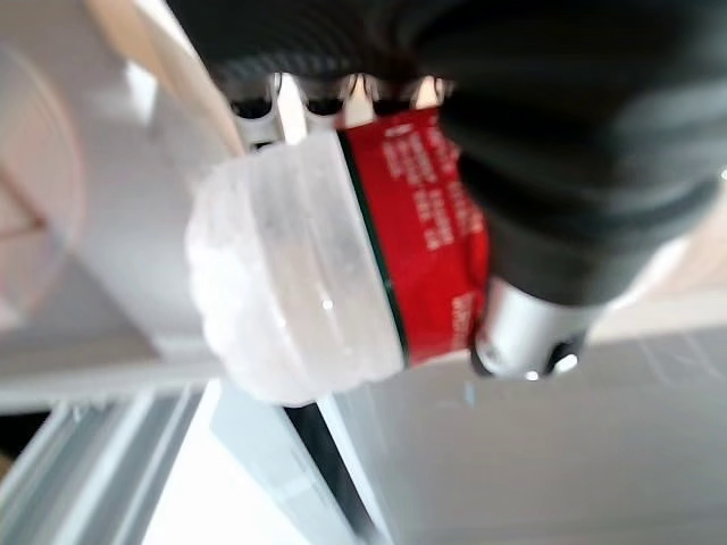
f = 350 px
[request] I want to know how far the spot at (427, 318) is from the camera. Reply in plain English.
[reply] Depth: 88 mm.
[request] Give me the range from the camera to the spot at (34, 174). Reply in plain English.
[reply] I'd say 149 mm.
[request] Which of the spot at (634, 137) and the spot at (123, 123) is the camera farther from? Reply in plain English.
[reply] The spot at (123, 123) lies farther out.
[request] Guess how far the spot at (255, 72) is from the lens. Reply in plain English.
[reply] About 82 mm from the camera.
[request] Estimate the distance from the camera to the spot at (593, 303). Reply in plain English.
[reply] 65 mm or so.
[request] Give the 3D distance separating the spot at (367, 217) and the spot at (634, 137). Reply in plain English.
[reply] Straight line: 51 mm.
[request] I'd like the distance from the camera to the spot at (367, 217). Reply in plain English.
[reply] Looks like 82 mm.
